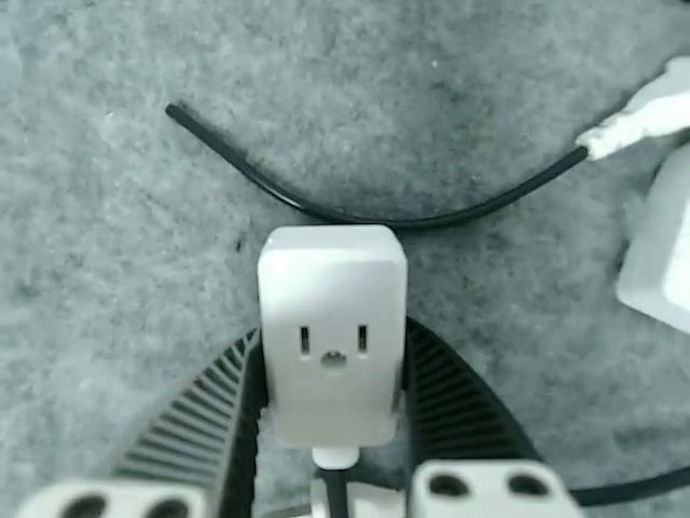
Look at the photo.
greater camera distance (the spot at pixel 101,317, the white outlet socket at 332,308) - The spot at pixel 101,317
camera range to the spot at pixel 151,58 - 13.6 centimeters
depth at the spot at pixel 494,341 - 14.2 centimeters
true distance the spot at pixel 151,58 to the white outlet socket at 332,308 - 9.0 centimeters
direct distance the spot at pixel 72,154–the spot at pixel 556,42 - 14.1 centimeters
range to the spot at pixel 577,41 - 14.2 centimeters
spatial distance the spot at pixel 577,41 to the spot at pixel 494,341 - 9.0 centimeters
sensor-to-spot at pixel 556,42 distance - 14.1 centimeters
